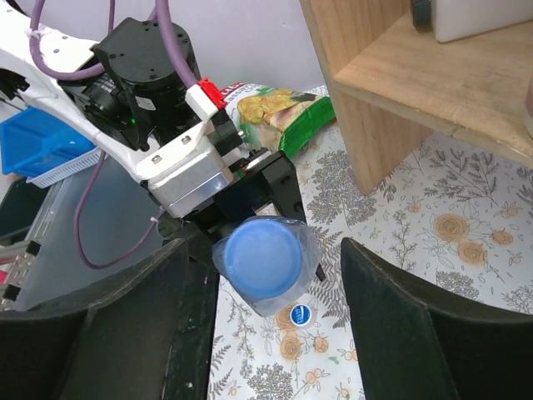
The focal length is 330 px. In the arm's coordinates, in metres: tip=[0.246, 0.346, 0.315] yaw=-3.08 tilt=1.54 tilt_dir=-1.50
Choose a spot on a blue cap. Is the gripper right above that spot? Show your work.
Blue cap: at (264, 257)
Where the gripper would land: (263, 245)
Gap right in the picture ≈ 0.006 m
Gap up in the picture ≈ -0.014 m
Picture right, in the arm's axes = (cos(yaw), sin(yaw)) = (cos(-3.08), sin(-3.08)) = (-0.998, -0.062)
Picture up, in the arm's axes = (-sin(yaw), cos(yaw)) = (0.062, -0.998)
Move = gap right × picture right + gap up × picture up = 0.006 × (-0.998, -0.062) + (-0.014) × (0.062, -0.998) = (-0.007, 0.014) m
Target = tip + move = (0.246, 0.346) + (-0.007, 0.014) = (0.239, 0.360) m
Length of the move = √((-0.007)² + 0.014²) = 0.016 m
Lined up (within 0.02 m)? 0.016 < 0.02, so yes
